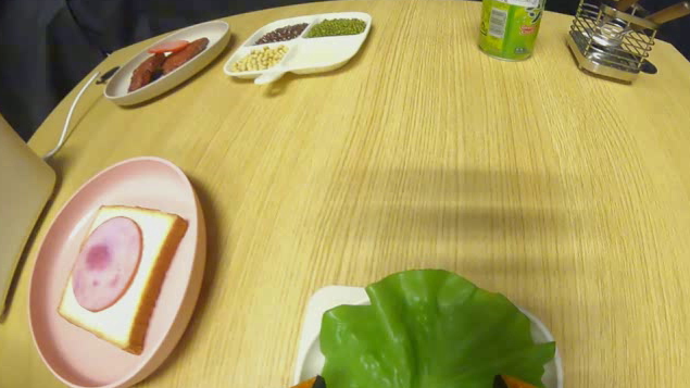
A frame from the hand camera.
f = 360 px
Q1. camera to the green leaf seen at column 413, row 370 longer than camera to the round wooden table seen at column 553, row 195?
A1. no

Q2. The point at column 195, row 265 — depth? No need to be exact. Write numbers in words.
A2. eight inches

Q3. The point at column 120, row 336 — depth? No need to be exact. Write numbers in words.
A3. seven inches

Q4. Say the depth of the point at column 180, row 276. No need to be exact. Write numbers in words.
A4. nine inches

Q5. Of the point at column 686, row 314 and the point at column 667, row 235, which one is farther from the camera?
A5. the point at column 667, row 235

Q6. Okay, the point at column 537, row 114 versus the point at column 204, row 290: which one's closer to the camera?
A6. the point at column 204, row 290

